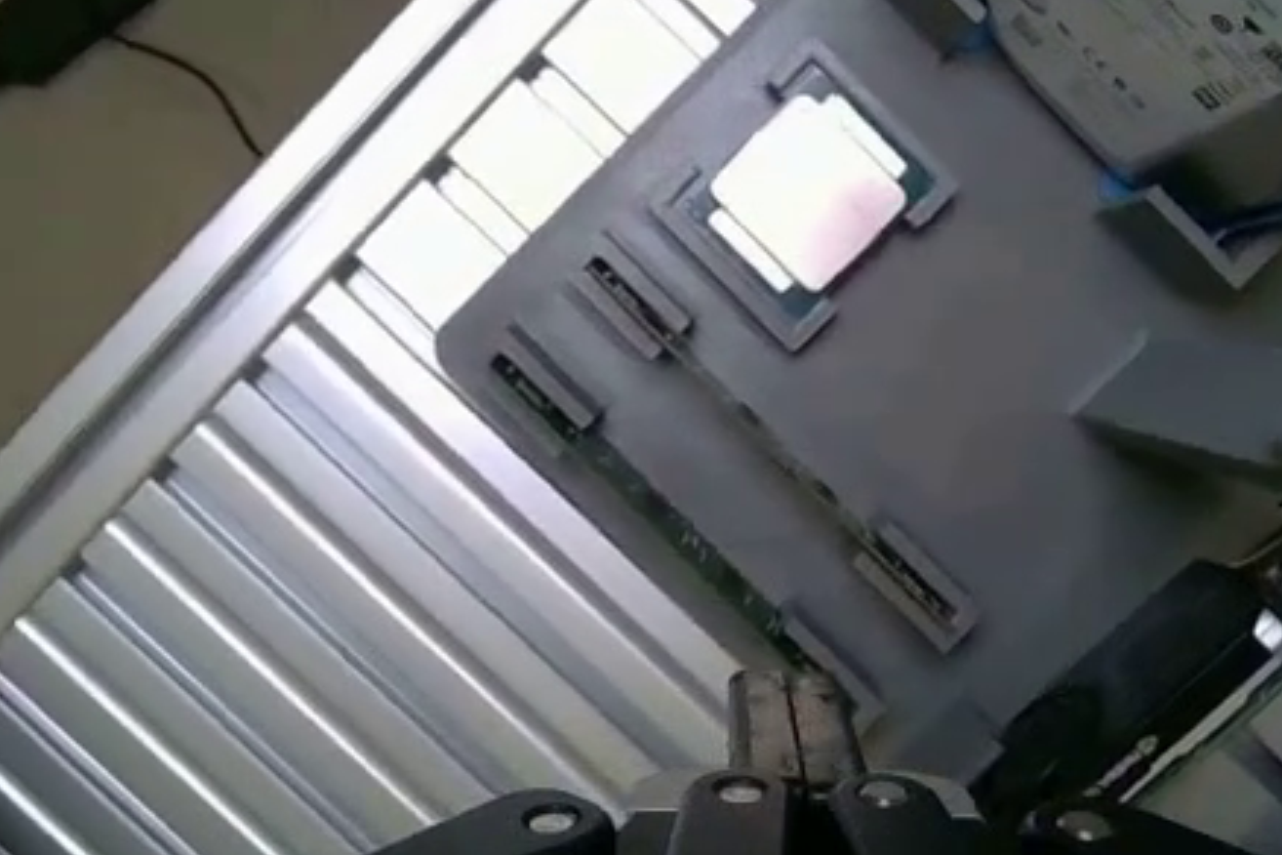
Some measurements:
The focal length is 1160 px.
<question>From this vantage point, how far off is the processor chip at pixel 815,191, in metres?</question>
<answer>0.310 metres</answer>
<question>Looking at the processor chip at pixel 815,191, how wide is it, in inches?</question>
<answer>1.9 inches</answer>
